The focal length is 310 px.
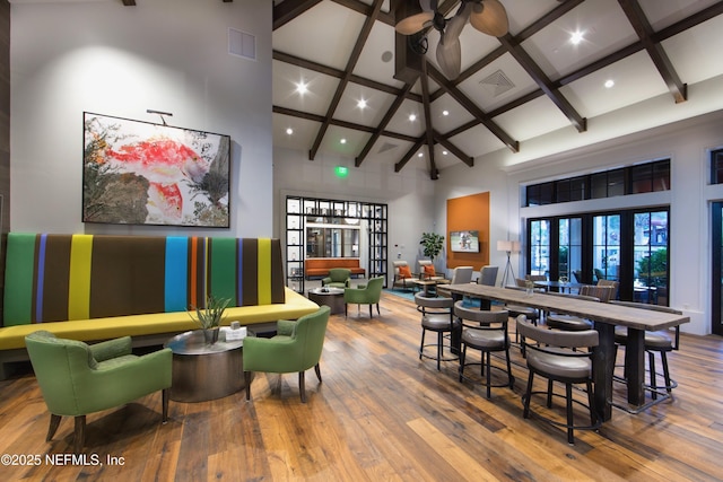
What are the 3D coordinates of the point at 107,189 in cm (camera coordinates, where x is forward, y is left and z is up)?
(391, 324, 66)

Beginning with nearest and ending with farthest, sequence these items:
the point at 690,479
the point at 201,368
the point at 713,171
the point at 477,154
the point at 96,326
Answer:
the point at 690,479
the point at 201,368
the point at 96,326
the point at 713,171
the point at 477,154

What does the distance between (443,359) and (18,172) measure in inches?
214

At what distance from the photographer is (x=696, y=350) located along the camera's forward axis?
165 inches

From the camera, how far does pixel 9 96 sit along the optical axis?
11.6ft

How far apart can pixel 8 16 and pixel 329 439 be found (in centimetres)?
572

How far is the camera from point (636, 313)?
259cm

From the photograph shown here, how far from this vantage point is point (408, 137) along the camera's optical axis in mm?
9484

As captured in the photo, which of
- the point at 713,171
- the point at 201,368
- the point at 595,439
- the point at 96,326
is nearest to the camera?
the point at 595,439

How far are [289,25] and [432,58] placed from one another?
3188mm

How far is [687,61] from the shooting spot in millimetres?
4934

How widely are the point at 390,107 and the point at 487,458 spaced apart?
793 cm

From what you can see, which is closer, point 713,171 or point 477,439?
point 477,439

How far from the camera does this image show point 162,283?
396 centimetres

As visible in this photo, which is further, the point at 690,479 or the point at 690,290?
the point at 690,290

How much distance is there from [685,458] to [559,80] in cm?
638

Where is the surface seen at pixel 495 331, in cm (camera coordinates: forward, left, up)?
(297, -130, -88)

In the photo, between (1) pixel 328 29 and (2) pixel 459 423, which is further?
(1) pixel 328 29

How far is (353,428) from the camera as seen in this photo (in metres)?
2.35

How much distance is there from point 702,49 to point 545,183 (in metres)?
3.40

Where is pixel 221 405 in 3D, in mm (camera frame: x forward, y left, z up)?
(2689, 1228, -1451)

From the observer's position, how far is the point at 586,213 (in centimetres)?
668

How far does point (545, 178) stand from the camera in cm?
748
